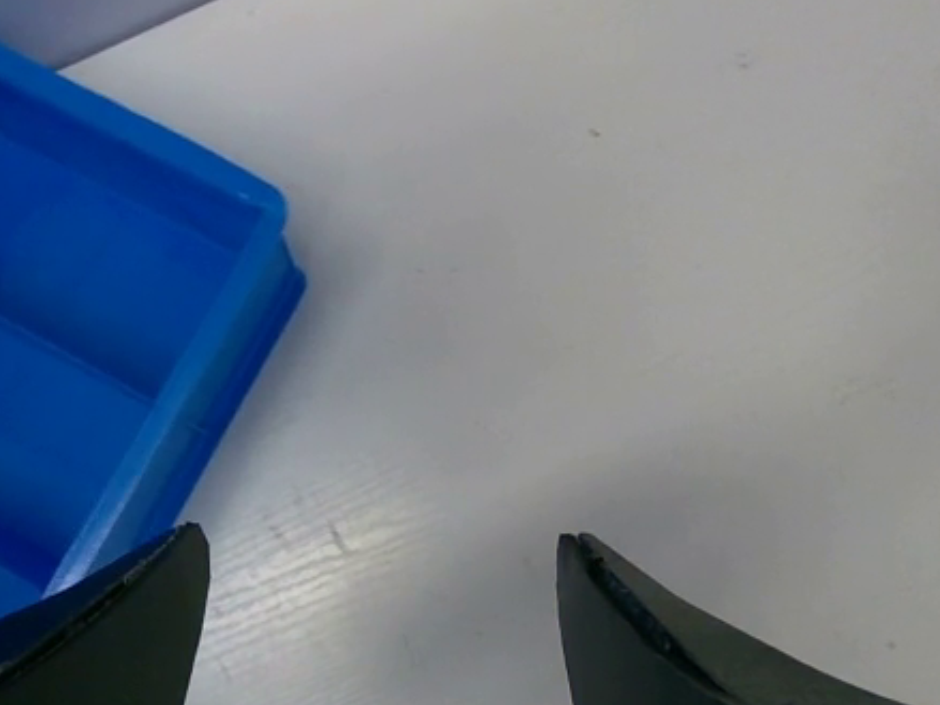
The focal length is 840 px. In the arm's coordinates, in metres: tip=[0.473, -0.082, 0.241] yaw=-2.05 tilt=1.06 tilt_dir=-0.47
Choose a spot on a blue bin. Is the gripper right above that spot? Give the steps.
Blue bin: pixel (251, 217)
Where the gripper would land: (415, 577)
Gap right in the image ≈ -0.062 m
Gap up in the image ≈ 0.135 m
Image right, in the arm's axes = (cos(yaw), sin(yaw)) = (cos(-2.05), sin(-2.05)) = (-0.461, -0.887)
Image up, in the arm's axes = (-sin(yaw), cos(yaw)) = (0.887, -0.461)
Move = gap right × image right + gap up × image up = -0.062 × (-0.461, -0.887) + 0.135 × (0.887, -0.461) = (0.148, -0.007) m
Goal = tip + move = (0.473, -0.082) + (0.148, -0.007) = (0.621, -0.089) m
Distance to move = √(0.148² + (-0.007)²) = 0.148 m
Lined up (within 0.02 m)? 0.148 ≥ 0.02, so no
